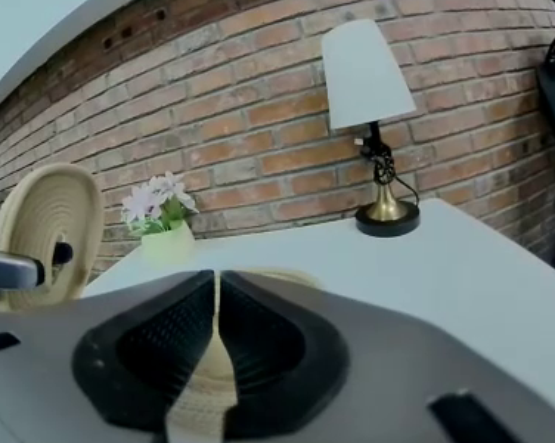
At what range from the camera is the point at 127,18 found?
14.28 inches

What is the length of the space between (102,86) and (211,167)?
1.432 feet

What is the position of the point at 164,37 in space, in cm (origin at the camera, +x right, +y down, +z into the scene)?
(-27.2, -47.3, 39.8)

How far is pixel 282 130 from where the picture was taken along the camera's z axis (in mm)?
497

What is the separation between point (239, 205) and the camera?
0.569m

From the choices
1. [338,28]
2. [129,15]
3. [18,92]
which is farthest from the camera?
[18,92]

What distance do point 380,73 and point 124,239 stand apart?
808mm

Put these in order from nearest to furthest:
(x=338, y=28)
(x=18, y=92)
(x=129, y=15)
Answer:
(x=338, y=28), (x=129, y=15), (x=18, y=92)

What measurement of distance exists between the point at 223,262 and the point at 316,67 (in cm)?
48.2

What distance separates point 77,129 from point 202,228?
1.777ft

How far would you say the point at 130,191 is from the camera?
565mm

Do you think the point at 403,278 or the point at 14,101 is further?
the point at 14,101

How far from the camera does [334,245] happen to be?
1.514 feet

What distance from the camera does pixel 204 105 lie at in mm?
473

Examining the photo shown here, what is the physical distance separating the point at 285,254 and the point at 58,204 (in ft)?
1.291

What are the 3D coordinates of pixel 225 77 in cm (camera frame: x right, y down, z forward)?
(-11.1, -34.0, 44.7)

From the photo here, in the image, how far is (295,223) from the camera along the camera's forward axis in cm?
58.3

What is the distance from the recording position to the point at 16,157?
1.734ft

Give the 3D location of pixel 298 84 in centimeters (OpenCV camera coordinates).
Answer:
(6.3, -30.3, 45.6)

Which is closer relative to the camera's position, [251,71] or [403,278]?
[403,278]

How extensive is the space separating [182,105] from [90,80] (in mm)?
353

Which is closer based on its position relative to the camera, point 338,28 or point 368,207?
point 338,28

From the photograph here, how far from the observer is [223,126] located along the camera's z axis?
492 millimetres
